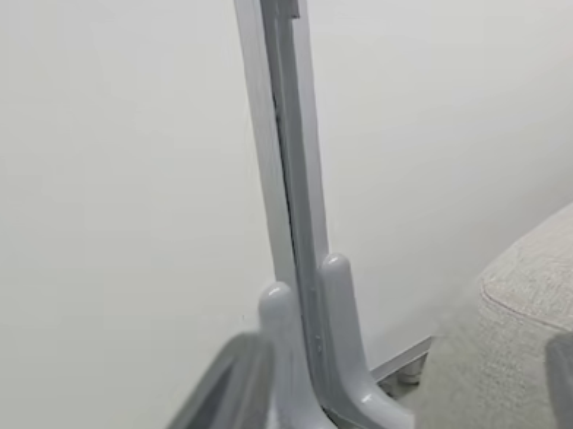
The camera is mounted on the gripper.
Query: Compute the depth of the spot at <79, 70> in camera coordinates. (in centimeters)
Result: 52.8 cm
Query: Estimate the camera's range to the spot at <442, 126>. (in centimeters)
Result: 79.8 cm
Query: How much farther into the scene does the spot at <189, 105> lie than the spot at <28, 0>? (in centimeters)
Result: 8.9 cm
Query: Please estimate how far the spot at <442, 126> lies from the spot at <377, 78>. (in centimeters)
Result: 12.1 cm
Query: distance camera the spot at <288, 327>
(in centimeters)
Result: 69.3 cm
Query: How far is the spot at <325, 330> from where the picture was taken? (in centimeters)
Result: 73.1 cm
